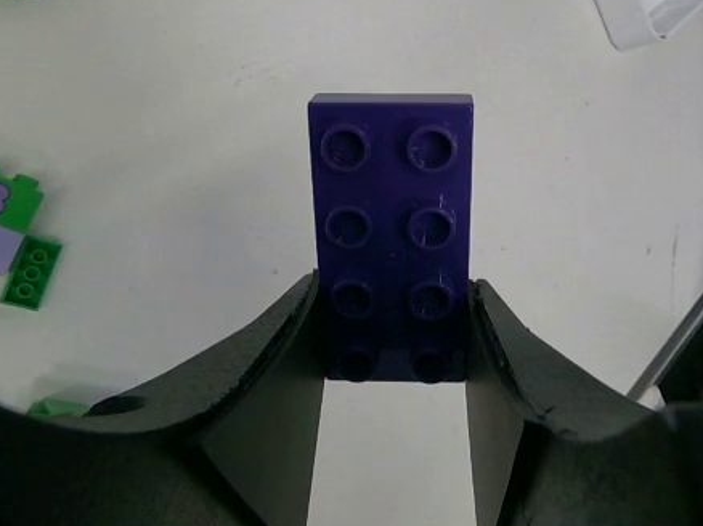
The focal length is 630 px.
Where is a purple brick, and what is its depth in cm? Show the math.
Position in the image: (389, 154)
Endpoints: (316, 238), (467, 238)
Size in pixels = 467 - 316 = 151 px
Real size ~ 3.0 cm
Distance from the camera = focal length * real size / size in pixels = 630 * 3.0 / 151 = 12.5 cm
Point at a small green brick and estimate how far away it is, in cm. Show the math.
Position in the image: (29, 278)
Endpoints: (18, 305), (44, 240)
Size in pixels = sqrt((44 - 18)**2 + (305 - 240)**2) = 70 px
Real size ~ 3.1 cm
Distance from the camera = focal length * real size / size in pixels = 630 * 3.1 / 70 = 27.9 cm
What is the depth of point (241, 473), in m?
0.073
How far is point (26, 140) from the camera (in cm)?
28.9
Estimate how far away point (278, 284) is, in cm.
36.3
